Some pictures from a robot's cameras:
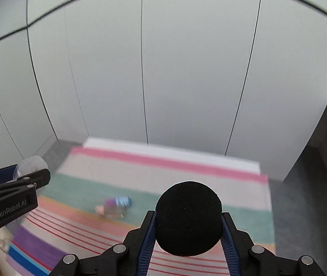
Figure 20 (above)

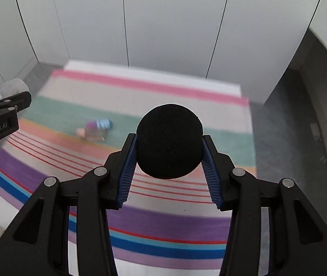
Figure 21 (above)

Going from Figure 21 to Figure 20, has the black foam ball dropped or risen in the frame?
dropped
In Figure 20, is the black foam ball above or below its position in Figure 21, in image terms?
below
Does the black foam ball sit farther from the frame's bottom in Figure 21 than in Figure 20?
yes
